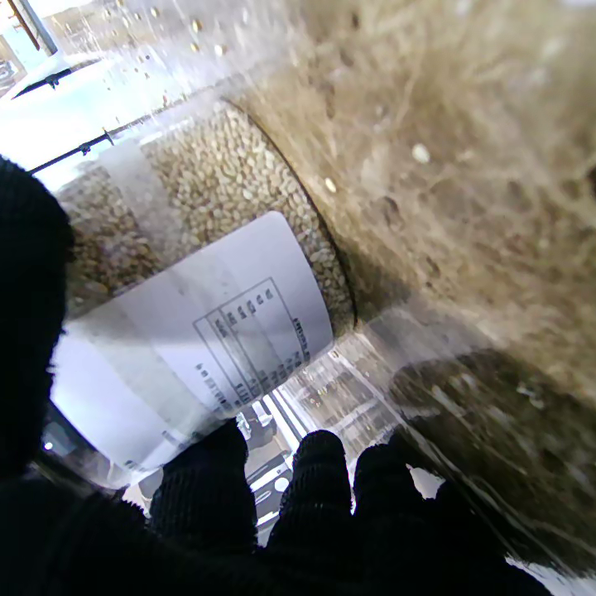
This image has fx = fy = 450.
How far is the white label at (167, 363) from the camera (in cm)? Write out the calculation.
Physical size ≈ 6.0 cm
Edges: (68, 419), (315, 282)
Size in pixels = sqrt((315 - 68)^2 + (419 - 282)^2) = 282 px
Depth = focal length * physical size / size in pixels = 450 * 6.0 / 282 = 9.6 cm
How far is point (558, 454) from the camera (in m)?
0.074
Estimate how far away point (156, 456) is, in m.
0.106
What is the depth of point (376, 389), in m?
0.141
